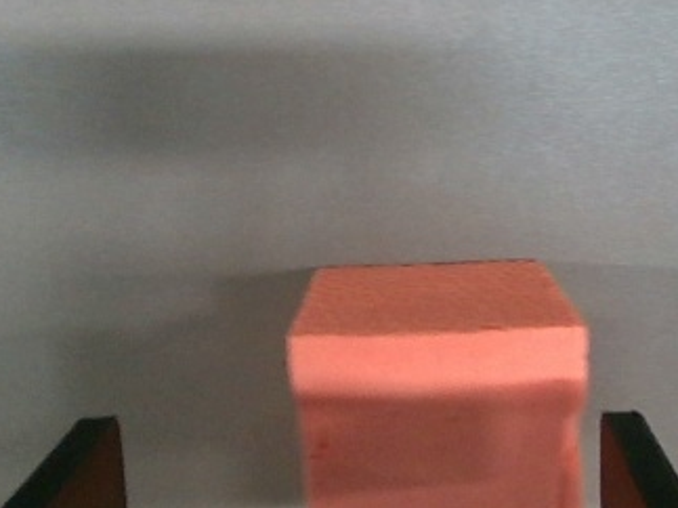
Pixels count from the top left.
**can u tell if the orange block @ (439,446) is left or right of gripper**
right

